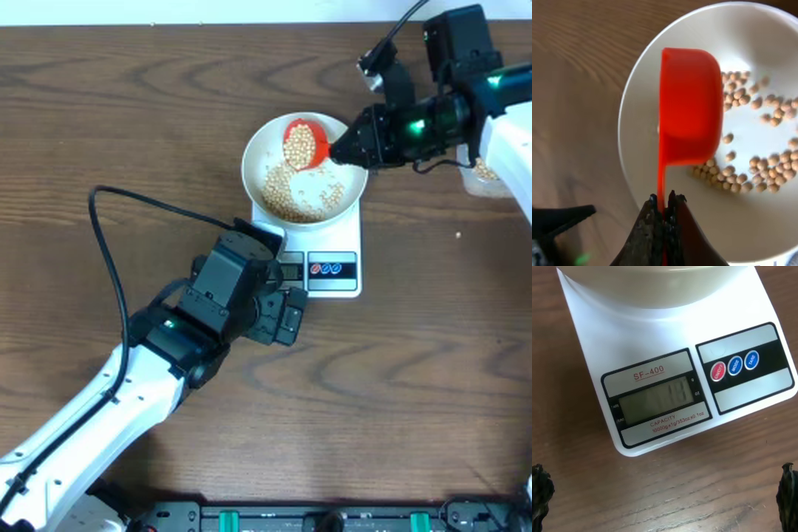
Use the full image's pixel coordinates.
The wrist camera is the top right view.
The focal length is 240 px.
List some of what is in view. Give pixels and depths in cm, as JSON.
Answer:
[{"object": "red scoop", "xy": [688, 103], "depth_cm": 9.8}]

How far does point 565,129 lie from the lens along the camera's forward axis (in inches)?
19.19

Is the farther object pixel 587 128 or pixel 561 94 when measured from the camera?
pixel 561 94

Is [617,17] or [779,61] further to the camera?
[617,17]

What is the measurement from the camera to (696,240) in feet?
0.202

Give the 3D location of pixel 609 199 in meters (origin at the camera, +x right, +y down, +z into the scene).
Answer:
(-0.093, 0.111, 0.395)

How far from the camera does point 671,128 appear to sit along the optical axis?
3.78 inches

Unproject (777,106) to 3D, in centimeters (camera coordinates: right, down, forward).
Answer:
(8.5, -2.0, 18.4)

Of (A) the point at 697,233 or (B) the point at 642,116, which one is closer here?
(A) the point at 697,233

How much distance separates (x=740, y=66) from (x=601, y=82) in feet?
0.873

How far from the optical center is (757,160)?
0.194m

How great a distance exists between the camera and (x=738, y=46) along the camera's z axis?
0.610 ft

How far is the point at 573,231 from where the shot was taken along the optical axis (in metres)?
0.472

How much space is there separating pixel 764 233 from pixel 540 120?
55.6cm

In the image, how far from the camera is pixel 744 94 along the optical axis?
19.9 cm

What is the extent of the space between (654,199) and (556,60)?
50.9 cm

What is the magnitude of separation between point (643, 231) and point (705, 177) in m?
0.159

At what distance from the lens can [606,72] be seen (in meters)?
0.394
